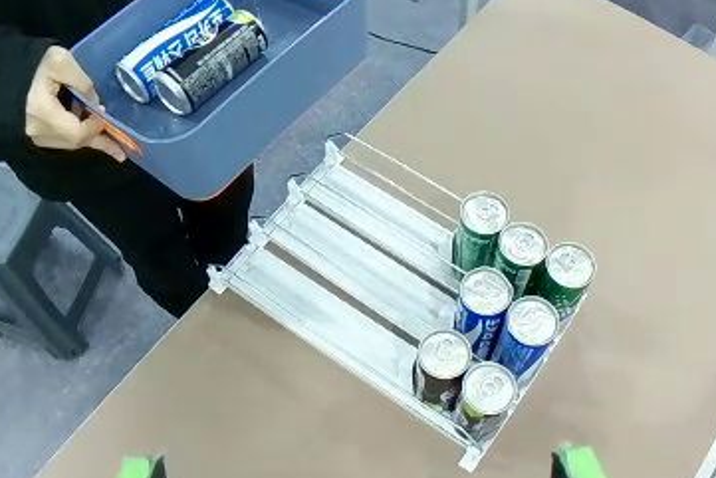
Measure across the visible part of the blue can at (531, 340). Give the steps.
True size ≈ 4.6 cm
Edges: (504, 327), (547, 348)
Size in pixels = √((547 − 504)² + (348 − 327)²) = 48 px
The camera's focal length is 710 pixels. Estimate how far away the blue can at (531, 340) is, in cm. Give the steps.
Depth = focal length × true size / size in pixels = 710 × 4.6 / 48 = 68.0 cm
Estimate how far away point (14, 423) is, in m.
1.671
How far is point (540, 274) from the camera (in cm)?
72.2
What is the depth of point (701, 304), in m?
0.819
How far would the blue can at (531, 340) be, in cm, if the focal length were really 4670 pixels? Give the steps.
Depth = focal length × true size / size in pixels = 4670 × 4.6 / 48 = 447.5 cm
